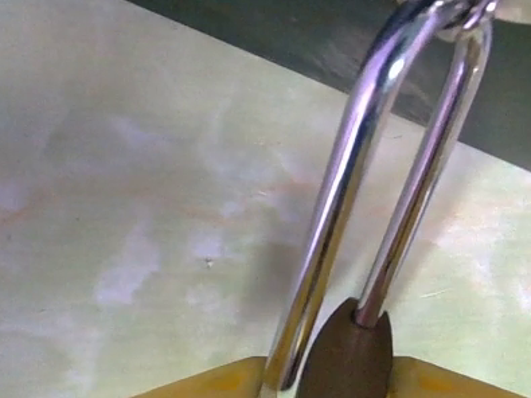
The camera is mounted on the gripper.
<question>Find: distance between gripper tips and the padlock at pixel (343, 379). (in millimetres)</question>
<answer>15</answer>
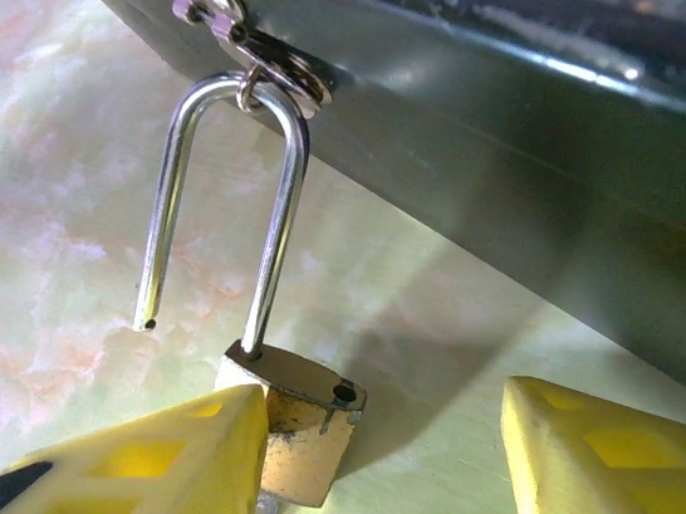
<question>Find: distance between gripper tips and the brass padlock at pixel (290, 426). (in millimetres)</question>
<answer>19</answer>
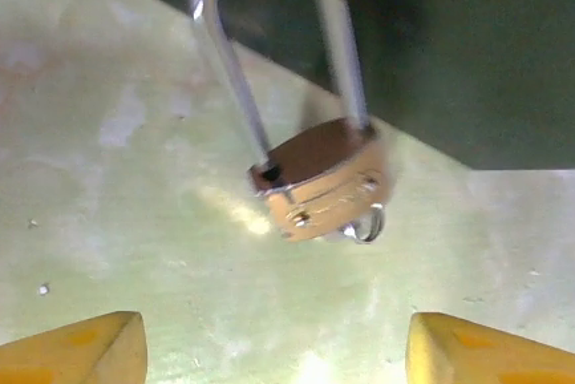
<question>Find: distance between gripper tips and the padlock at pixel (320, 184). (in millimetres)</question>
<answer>27</answer>
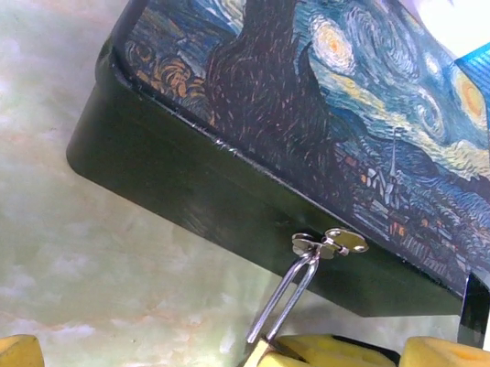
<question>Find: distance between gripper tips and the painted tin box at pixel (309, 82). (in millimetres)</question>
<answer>118</answer>
